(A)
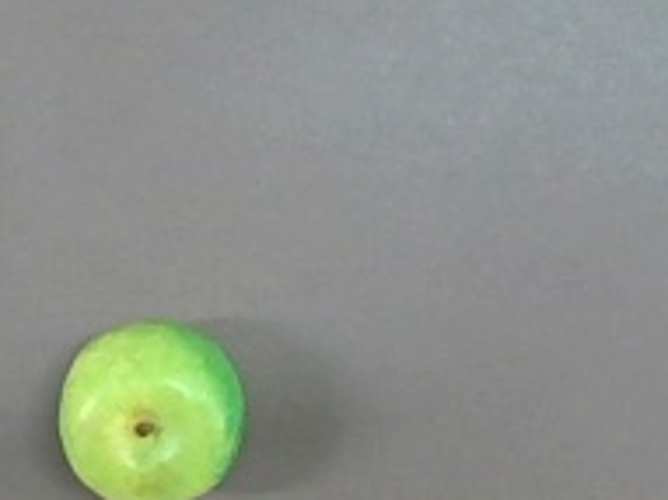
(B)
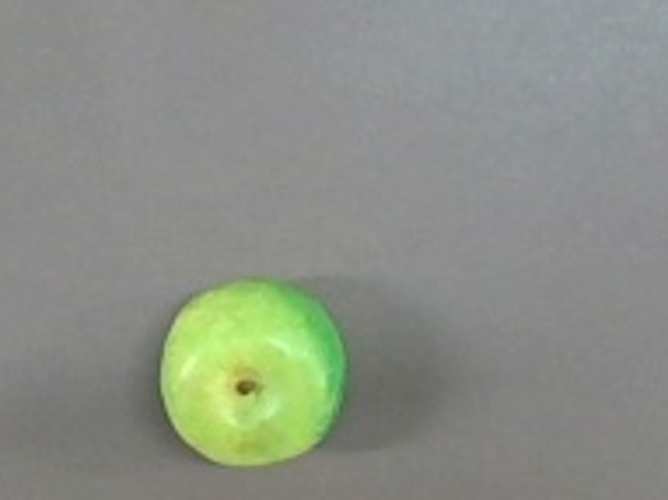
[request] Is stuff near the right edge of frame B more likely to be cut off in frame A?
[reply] No
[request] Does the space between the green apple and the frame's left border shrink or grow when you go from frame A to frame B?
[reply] Grow
